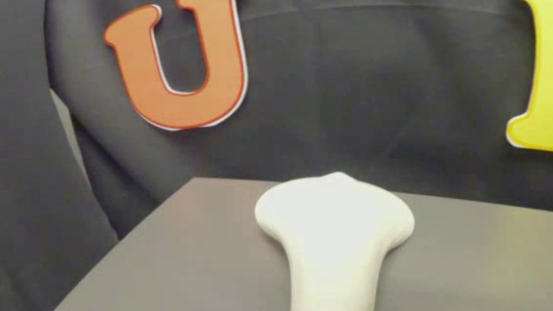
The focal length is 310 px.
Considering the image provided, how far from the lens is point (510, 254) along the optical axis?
13.1 cm

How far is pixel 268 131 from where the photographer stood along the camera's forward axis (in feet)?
1.514

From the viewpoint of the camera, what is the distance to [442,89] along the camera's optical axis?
13.72 inches

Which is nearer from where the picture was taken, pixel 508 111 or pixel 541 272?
pixel 541 272

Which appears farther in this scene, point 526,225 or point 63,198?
point 63,198

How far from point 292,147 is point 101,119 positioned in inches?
14.60

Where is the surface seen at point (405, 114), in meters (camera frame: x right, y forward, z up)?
(0.161, 0.381, 0.067)

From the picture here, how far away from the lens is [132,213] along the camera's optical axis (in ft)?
2.043

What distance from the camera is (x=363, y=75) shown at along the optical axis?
1.252 feet

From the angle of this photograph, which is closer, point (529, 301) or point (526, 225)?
point (529, 301)

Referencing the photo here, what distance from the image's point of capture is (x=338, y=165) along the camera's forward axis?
0.449 m

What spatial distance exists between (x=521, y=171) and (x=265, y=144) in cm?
37.3

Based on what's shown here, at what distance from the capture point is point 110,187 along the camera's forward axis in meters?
0.608

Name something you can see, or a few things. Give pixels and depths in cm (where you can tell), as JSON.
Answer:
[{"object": "flat grey tabletop", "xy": [526, 308], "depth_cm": 9.6}, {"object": "glossy white plastic garment steamer", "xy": [330, 289]}]

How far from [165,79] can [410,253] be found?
1.486 ft

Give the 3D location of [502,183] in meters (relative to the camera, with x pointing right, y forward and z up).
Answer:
(0.310, 0.354, -0.026)

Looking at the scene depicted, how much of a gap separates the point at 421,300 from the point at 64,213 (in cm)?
65.2

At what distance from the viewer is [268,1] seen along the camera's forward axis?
1.242ft
